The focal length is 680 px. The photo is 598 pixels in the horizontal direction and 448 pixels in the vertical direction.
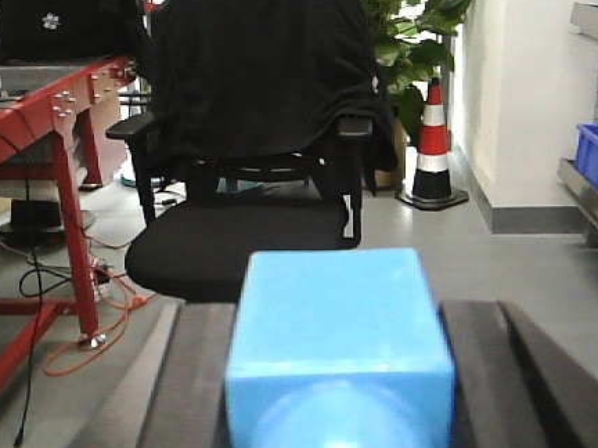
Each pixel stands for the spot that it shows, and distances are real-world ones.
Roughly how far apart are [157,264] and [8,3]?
1075mm

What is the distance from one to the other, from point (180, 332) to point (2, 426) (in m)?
1.915

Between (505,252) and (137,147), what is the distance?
1.436 m

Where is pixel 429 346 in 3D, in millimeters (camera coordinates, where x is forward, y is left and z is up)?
(90, -17, -16)

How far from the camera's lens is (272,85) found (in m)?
1.855

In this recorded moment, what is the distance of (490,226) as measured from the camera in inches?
106.42

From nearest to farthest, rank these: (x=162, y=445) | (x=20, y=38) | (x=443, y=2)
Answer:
(x=162, y=445), (x=20, y=38), (x=443, y=2)

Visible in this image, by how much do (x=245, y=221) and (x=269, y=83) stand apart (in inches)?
15.38

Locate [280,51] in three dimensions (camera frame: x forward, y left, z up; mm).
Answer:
(1850, 52, 473)

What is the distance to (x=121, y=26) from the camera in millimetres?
2189

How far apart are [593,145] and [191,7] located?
135.4 cm

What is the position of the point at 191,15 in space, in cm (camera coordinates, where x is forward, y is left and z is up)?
(188.0, 29.8, 57.9)

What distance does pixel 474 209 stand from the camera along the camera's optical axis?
2880 mm

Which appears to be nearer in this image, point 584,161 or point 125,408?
point 125,408

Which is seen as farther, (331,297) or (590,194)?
(590,194)

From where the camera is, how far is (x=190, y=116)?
188.0cm

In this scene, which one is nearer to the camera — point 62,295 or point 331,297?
point 331,297

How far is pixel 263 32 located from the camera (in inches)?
72.93

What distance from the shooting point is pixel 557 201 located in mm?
2604

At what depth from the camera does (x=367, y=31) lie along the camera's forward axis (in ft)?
6.038

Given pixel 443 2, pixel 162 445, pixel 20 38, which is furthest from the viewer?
pixel 443 2

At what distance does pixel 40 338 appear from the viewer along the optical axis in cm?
210.7
